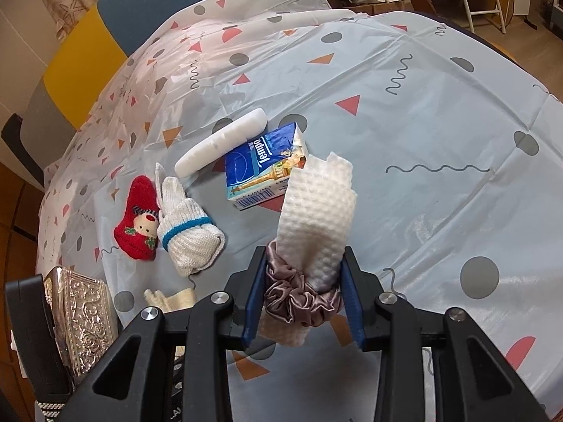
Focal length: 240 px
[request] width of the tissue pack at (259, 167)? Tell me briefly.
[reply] 0.074m, roughly.
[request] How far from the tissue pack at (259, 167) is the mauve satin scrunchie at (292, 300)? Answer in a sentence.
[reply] They're about 0.124m apart.
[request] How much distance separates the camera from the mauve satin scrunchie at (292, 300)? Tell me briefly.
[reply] Estimated at 0.088m.
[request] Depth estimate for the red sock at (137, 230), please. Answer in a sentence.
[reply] I'd estimate 0.219m.
